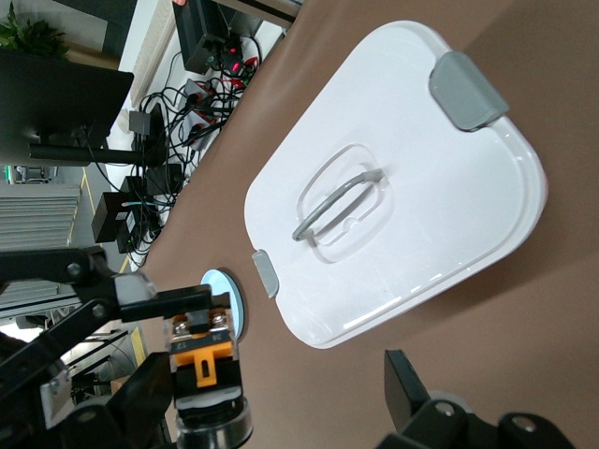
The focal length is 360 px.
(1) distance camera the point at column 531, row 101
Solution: Somewhere near 0.376 metres.
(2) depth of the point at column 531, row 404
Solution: Looks like 0.395 metres.
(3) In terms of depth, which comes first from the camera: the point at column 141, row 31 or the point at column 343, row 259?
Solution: The point at column 343, row 259, by the look of it.
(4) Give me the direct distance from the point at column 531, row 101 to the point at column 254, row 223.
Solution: I get 0.347 metres.
